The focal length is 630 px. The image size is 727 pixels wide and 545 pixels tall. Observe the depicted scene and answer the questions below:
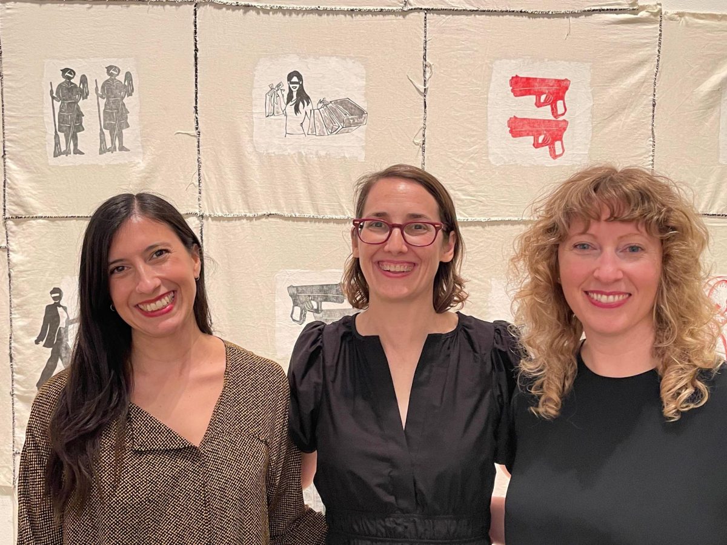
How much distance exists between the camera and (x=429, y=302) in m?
1.65

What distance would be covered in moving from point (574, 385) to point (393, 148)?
140 centimetres

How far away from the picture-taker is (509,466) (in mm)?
1555

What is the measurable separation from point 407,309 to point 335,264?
1005 mm

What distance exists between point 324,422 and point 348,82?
1467 millimetres

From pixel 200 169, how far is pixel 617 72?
5.55ft

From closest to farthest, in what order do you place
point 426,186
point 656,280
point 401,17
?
point 656,280 < point 426,186 < point 401,17

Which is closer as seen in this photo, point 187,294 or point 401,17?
point 187,294

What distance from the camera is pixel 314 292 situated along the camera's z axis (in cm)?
258

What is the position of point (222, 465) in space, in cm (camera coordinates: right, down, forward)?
(-31, 42, 138)

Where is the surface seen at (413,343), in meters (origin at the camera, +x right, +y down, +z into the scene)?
(0.13, 0.18, 1.61)

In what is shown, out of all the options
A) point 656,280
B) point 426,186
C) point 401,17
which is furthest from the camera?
point 401,17

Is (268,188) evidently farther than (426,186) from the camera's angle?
Yes

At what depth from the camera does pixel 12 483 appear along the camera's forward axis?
2.59 metres

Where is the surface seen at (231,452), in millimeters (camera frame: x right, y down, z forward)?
(-294, 400, 1402)

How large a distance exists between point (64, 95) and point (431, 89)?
144cm

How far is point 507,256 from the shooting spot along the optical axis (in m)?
2.57

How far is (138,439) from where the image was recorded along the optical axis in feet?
4.45

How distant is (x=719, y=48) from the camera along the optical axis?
252 cm

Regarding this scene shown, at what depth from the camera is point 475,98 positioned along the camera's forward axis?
8.25 ft

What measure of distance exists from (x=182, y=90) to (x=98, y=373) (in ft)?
4.62

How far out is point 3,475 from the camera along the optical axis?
8.46 feet

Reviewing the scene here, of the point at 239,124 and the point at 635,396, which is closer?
the point at 635,396
